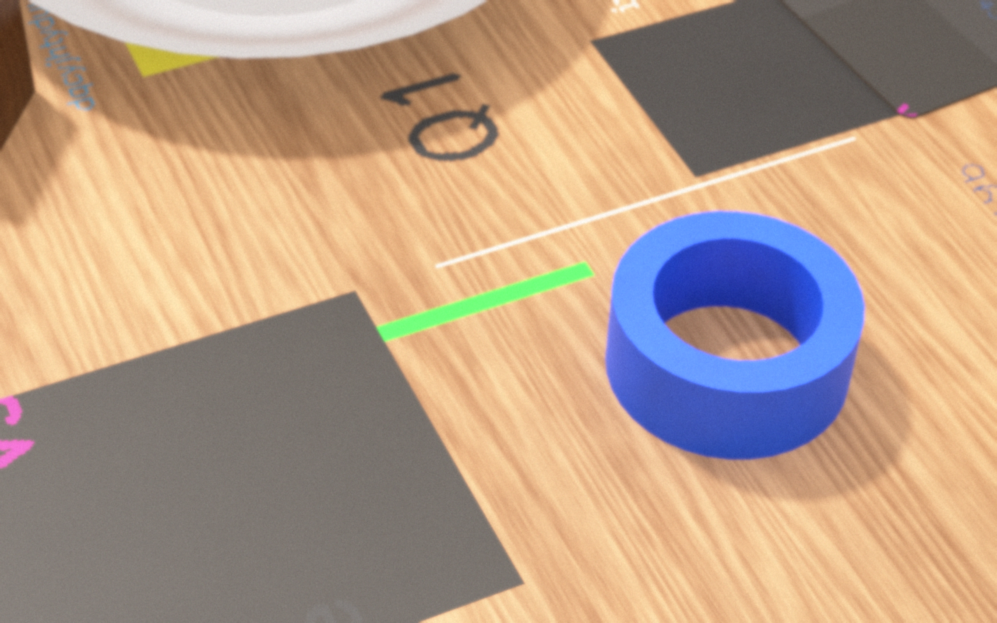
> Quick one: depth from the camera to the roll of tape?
Roughly 36.5 cm.
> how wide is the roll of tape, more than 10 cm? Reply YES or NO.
NO
